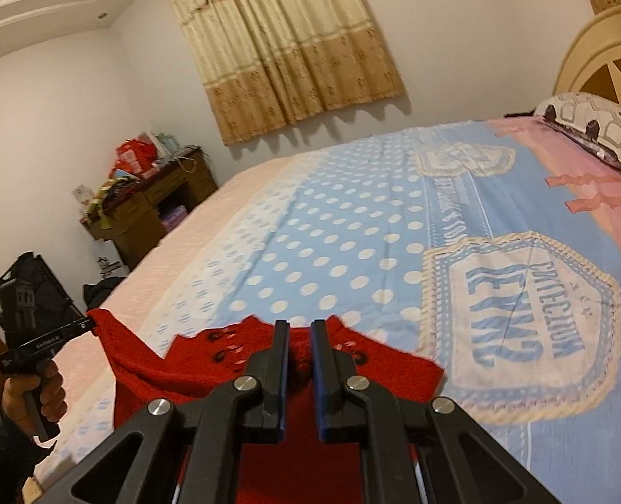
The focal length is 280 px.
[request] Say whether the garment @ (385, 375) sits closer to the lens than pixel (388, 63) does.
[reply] Yes.
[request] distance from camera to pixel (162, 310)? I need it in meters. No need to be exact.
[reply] Estimated at 0.57m.
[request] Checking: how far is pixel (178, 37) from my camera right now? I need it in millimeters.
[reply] The camera is 1738mm from pixel (178, 37).
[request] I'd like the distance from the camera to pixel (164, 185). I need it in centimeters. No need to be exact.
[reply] 196cm from the camera.
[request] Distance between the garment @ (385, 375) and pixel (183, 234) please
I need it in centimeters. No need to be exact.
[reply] Approximately 87cm.
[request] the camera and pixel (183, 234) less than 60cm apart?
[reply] No.
